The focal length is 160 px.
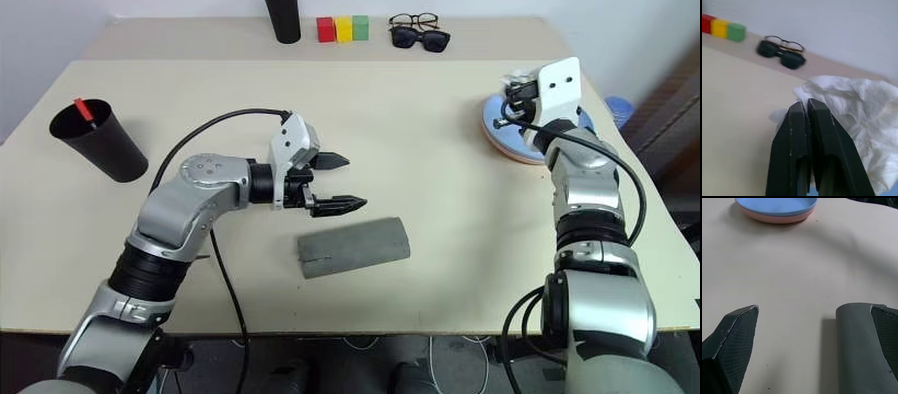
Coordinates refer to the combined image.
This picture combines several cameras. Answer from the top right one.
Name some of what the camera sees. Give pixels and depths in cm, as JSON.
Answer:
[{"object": "crumpled white tissue", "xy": [864, 118], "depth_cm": 9.2}]

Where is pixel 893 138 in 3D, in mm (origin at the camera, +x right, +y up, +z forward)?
(45, -19, 80)

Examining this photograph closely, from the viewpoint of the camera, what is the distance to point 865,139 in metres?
0.086

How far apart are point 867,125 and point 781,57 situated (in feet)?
1.340

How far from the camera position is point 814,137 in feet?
0.231

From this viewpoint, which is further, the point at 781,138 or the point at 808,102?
the point at 808,102

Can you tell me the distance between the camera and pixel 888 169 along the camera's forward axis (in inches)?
2.97

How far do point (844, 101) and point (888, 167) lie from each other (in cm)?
4.1

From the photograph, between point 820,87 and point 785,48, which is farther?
point 785,48

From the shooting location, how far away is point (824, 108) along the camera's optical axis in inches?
3.06

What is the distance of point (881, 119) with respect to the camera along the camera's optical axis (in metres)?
0.085

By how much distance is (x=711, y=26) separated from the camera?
449mm

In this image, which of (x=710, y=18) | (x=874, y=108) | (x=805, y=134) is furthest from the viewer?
(x=710, y=18)

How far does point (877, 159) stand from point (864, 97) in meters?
0.034

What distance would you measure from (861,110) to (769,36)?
53.2 centimetres

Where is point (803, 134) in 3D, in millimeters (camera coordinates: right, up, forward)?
(2, -15, 64)

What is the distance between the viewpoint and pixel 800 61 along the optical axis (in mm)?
449

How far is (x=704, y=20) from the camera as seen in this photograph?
438 mm
